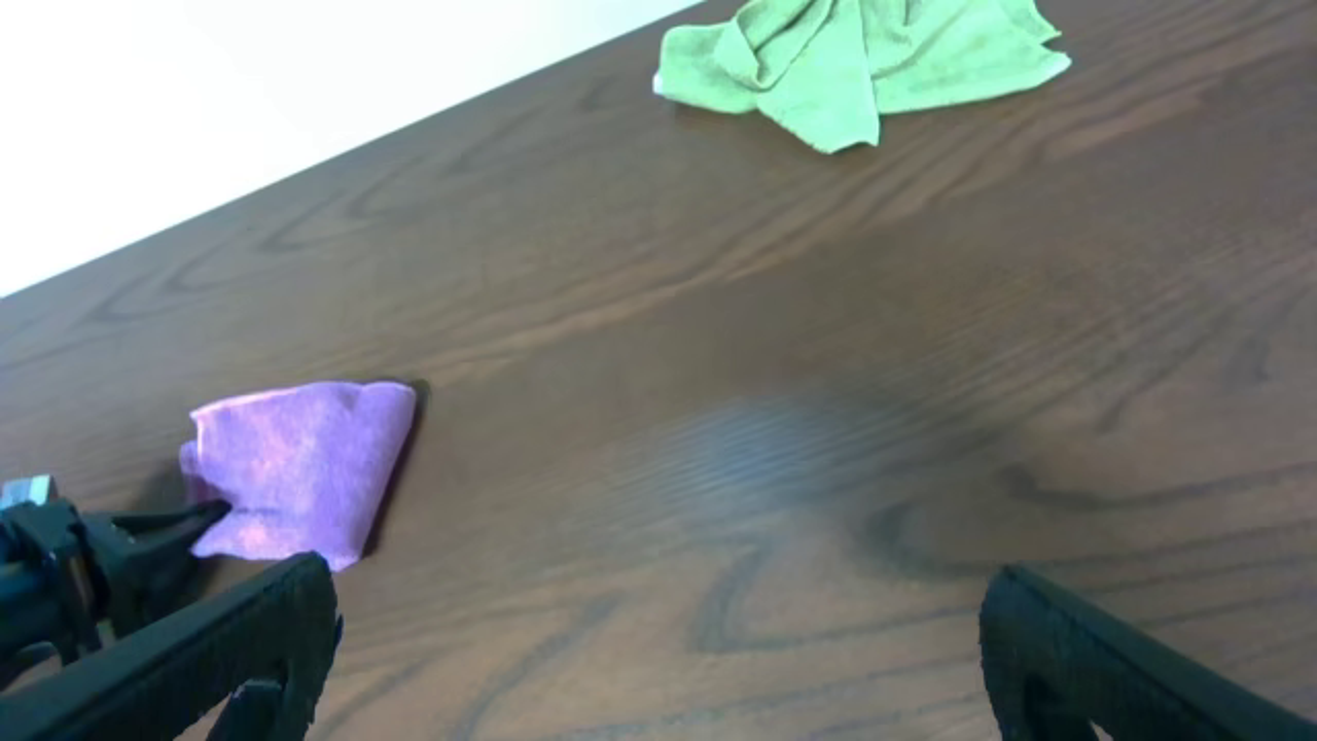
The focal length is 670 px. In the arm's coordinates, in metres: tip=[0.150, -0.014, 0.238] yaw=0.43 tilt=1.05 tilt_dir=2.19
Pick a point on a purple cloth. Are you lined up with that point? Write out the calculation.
Purple cloth: pixel (291, 453)
Where the gripper would land if it went straight down: below the picture
Offset right in the picture ≈ -0.307 m
Offset up in the picture ≈ 0.165 m
Picture right, in the arm's axes = (cos(yaw), sin(yaw)) = (cos(0.43), sin(0.43)) = (0.909, 0.417)
Picture up, in the arm's axes = (-sin(yaw), cos(yaw)) = (-0.417, 0.909)
Move = offset right × picture right + offset up × picture up = -0.307 × (0.909, 0.417) + 0.165 × (-0.417, 0.909) = (-0.348, 0.022) m
Goal = tip + move = (0.150, -0.014) + (-0.348, 0.022) = (-0.198, 0.008) m
Distance to move = √((-0.348)² + 0.022²) = 0.349 m
Lined up (within 0.02 m)? 0.349 ≥ 0.02, so no
